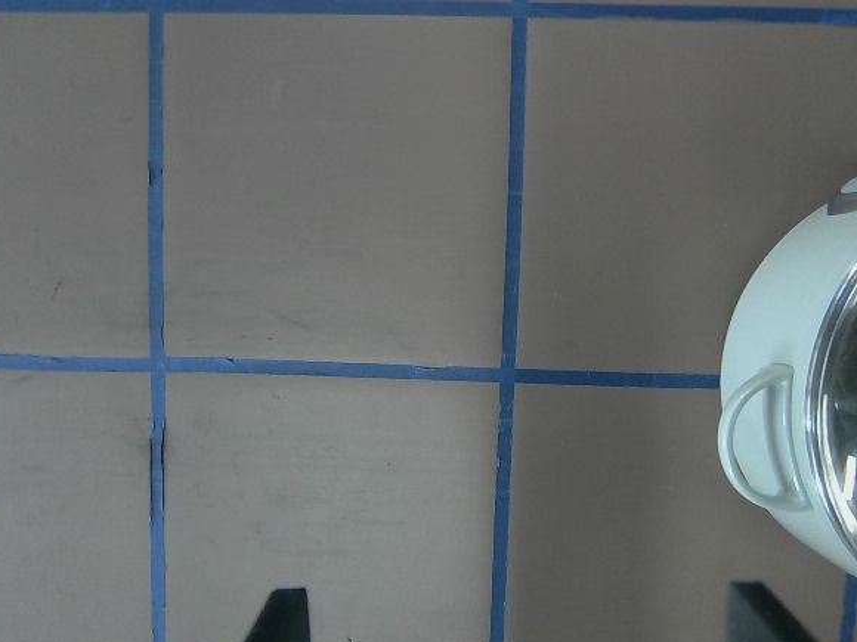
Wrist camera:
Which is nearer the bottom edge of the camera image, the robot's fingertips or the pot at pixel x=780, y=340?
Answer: The robot's fingertips.
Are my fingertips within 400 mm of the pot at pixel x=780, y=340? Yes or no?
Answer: Yes.
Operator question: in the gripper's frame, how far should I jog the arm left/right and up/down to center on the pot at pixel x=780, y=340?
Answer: 154 mm right, 45 mm up.
